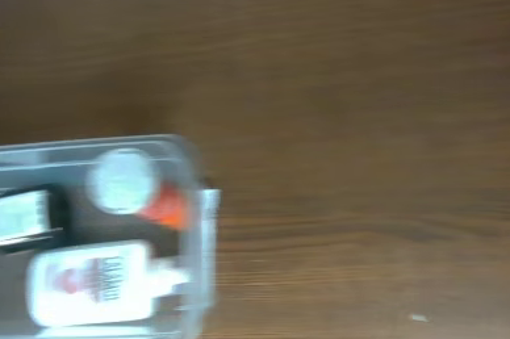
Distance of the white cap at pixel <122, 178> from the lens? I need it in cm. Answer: 22.2 cm
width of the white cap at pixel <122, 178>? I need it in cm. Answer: 3.8 cm
